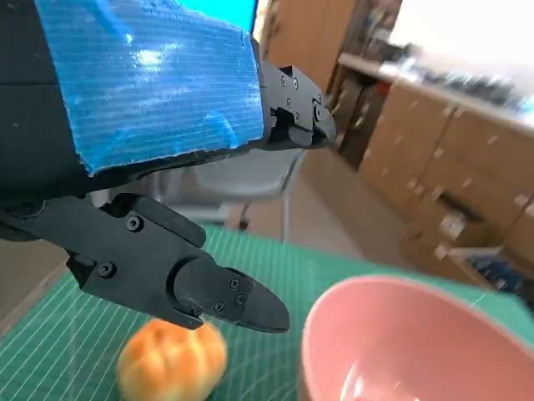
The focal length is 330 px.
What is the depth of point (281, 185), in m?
1.22
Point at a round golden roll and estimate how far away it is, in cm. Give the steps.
Position in the image: (169, 362)
Endpoints: (118, 360), (226, 360)
Span in the image = 226 - 118 = 108 px
Physical span ≈ 7.7 cm
Distance from the camera = focal length · physical span / span in the image = 330 · 7.7 / 108 = 23.5 cm
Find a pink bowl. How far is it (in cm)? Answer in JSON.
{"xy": [385, 338], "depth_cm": 29.2}
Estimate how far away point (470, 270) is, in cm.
147.6
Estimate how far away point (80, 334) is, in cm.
27.0
